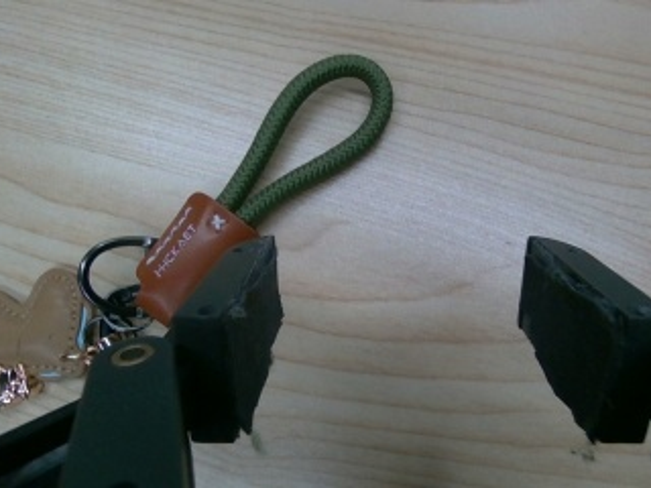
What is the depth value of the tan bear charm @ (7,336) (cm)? 14.7cm
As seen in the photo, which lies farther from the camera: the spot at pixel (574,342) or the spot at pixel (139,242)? The spot at pixel (139,242)
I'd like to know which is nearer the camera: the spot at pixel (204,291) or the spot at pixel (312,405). The spot at pixel (204,291)
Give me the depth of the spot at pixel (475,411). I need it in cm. 13.1cm
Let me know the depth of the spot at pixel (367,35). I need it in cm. 15.1cm
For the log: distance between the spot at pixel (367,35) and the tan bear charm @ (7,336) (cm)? 15.2cm
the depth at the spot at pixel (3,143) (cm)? 16.0cm
